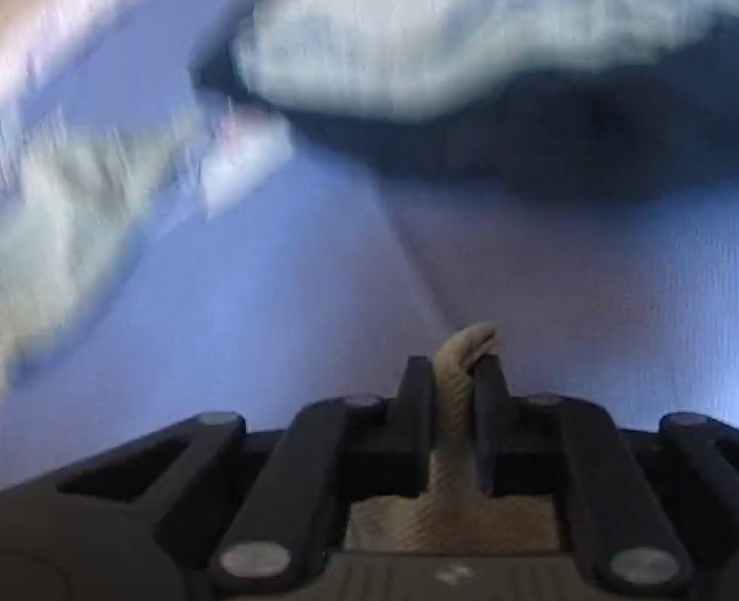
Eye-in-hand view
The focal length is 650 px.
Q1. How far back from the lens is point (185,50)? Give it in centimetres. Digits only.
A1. 56.7

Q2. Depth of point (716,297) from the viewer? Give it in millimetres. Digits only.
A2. 171

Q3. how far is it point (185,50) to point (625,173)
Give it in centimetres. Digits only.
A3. 49.3

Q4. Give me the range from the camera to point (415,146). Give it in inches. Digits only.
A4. 10.4

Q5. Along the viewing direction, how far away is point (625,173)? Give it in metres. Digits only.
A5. 0.188

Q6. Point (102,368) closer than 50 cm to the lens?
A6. yes

